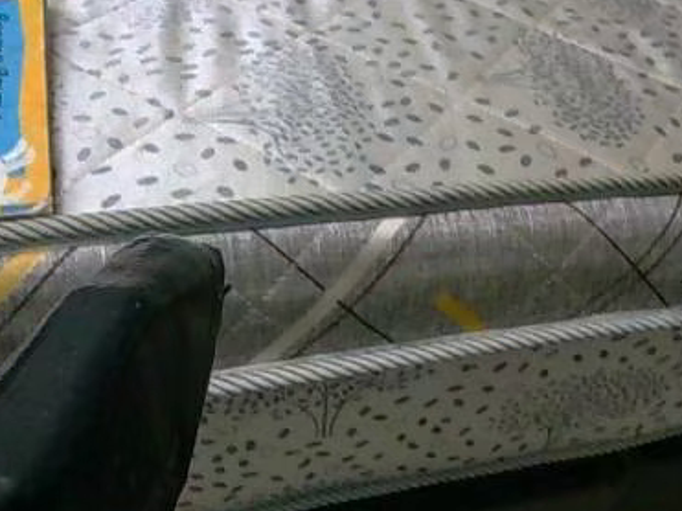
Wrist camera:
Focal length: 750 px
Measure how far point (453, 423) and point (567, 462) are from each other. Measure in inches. 4.5 inches
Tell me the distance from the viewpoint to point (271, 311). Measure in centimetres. 31.0 centimetres
